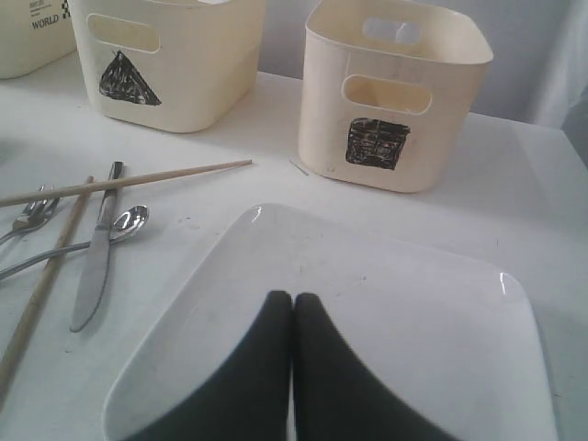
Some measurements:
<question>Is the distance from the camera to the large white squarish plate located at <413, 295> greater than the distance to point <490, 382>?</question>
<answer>Yes.</answer>
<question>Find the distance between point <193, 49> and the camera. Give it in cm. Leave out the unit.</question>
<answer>46.7</answer>
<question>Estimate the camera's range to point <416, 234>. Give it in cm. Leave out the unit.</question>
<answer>42.7</answer>
